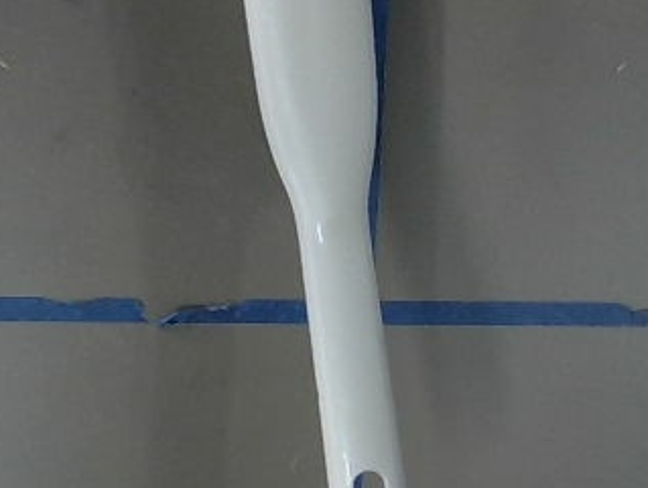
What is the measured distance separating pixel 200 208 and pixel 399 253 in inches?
3.12

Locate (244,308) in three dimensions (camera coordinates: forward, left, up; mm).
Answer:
(368, 31, -25)

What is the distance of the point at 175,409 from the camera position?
0.373 m

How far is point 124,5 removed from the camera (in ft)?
1.101

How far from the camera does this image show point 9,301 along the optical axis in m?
0.354

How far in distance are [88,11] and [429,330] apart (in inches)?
7.05

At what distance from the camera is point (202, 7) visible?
34.0cm

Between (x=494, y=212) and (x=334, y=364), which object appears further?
(x=494, y=212)

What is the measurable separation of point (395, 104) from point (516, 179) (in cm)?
5.6

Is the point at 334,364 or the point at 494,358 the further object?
the point at 494,358

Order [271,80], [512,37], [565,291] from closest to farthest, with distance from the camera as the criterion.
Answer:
[271,80] → [512,37] → [565,291]

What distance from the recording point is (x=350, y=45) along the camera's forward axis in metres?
0.300

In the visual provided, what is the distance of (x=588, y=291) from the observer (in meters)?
0.386

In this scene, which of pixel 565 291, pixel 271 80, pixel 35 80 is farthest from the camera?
pixel 565 291

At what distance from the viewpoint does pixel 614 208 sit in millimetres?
379

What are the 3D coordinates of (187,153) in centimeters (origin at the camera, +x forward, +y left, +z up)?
(35.1, 5.1, 3.4)

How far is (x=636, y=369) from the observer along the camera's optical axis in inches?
15.62

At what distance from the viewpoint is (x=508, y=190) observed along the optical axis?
1.220 feet

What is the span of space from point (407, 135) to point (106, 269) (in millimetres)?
125

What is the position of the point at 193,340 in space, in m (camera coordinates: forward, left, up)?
(0.368, 0.051, -0.038)

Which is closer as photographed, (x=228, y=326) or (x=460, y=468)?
(x=228, y=326)

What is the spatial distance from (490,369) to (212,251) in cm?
12.2

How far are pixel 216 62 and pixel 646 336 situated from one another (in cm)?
20.4
